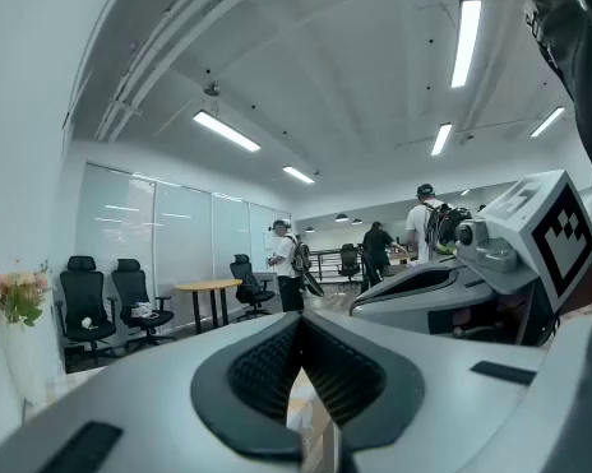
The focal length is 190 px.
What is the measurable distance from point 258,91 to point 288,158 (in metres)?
2.06

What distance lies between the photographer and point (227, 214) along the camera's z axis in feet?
12.71

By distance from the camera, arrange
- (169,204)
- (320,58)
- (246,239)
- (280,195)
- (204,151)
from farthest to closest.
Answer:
(280,195)
(246,239)
(204,151)
(169,204)
(320,58)

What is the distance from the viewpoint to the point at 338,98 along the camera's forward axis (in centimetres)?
280.4

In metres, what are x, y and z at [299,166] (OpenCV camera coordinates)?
(0.086, -1.866, 4.928)

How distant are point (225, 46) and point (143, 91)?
1186mm

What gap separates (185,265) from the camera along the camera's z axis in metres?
2.95

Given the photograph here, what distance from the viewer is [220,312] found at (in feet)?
10.75

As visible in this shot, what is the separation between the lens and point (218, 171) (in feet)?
12.27

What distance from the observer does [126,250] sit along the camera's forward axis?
84.03 inches

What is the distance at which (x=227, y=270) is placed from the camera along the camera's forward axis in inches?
146.49

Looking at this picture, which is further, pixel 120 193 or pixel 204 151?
pixel 204 151

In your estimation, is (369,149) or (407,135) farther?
(369,149)

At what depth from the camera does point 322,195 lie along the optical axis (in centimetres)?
552.7

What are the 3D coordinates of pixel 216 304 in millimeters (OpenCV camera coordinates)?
(-1424, 1234, 3276)

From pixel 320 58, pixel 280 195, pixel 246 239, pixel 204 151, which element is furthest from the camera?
pixel 280 195

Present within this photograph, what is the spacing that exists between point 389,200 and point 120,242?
576.8 centimetres

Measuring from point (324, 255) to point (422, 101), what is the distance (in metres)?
4.70

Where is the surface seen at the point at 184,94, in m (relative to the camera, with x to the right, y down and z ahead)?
(-1.662, -2.066, 2.189)

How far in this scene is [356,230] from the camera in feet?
18.69

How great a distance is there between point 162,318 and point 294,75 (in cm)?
370.6

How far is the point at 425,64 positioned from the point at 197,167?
4218 millimetres

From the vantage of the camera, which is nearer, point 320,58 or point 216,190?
point 320,58
